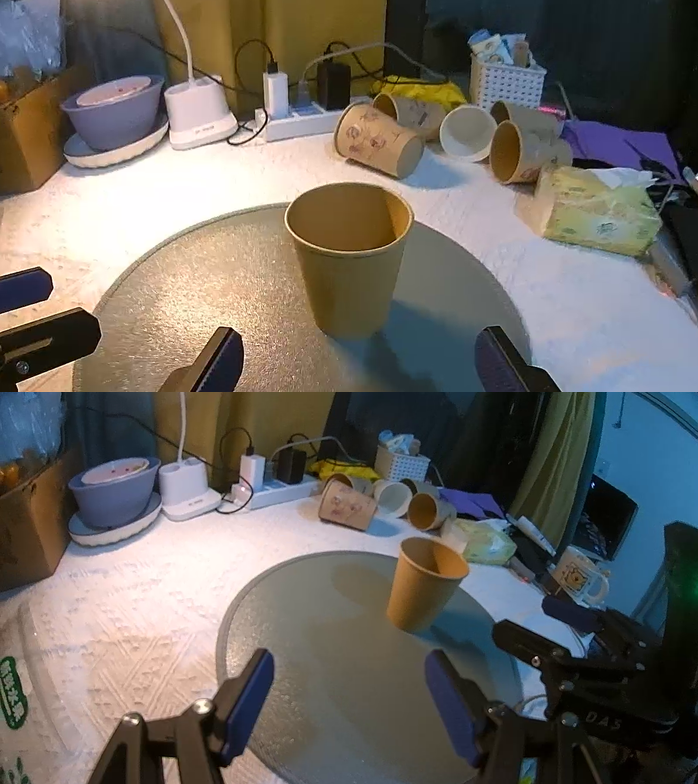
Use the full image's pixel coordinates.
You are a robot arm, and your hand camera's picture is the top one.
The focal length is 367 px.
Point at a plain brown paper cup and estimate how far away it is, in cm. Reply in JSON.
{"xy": [349, 262], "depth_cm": 17.7}
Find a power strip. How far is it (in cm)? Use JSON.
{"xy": [304, 119], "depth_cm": 48.8}
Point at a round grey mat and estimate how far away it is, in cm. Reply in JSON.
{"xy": [257, 378], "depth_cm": 20.0}
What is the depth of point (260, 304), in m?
0.25
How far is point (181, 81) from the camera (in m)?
0.49
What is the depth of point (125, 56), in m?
0.46
